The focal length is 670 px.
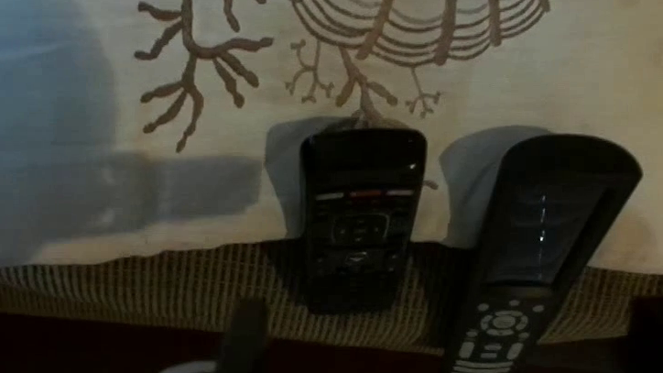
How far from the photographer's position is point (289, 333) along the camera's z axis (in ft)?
1.385

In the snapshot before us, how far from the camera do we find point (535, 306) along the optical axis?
372 mm

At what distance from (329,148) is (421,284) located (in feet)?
0.504

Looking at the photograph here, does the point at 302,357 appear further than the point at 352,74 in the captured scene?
Yes

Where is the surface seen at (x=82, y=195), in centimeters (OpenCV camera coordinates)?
(-10.7, 0.4, 28.9)

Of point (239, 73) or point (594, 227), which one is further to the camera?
point (594, 227)

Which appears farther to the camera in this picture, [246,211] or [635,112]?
[635,112]

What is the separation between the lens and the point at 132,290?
391 mm

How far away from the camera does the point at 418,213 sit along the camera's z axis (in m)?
0.328

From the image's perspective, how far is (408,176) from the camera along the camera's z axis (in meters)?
0.279

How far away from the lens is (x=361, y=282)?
35.4 centimetres

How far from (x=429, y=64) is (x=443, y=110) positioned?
0.021m

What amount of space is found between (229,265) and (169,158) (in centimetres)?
10.7

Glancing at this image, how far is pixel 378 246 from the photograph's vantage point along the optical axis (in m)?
0.325

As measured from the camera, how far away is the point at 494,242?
0.327m

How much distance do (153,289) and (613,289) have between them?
274mm

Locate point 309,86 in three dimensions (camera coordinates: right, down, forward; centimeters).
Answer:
(-1.0, -4.3, 29.9)

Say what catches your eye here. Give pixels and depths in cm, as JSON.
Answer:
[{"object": "longer remote", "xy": [530, 245], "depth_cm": 33.0}, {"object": "shorter remote", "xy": [362, 218], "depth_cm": 30.2}]
